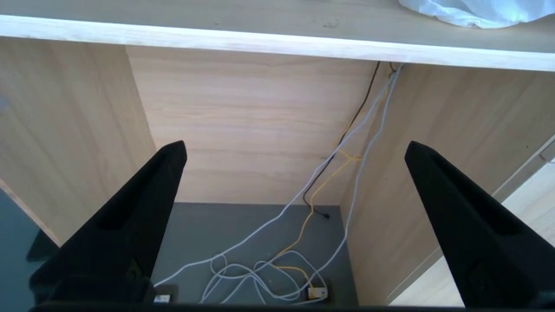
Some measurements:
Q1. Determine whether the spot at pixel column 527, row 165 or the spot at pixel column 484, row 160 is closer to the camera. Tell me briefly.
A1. Closer: the spot at pixel column 527, row 165

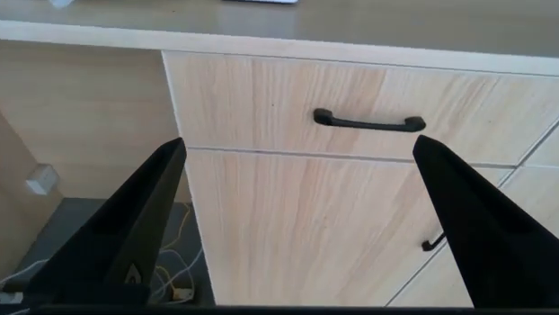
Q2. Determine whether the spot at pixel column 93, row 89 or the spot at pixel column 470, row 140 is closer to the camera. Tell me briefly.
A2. Closer: the spot at pixel column 470, row 140

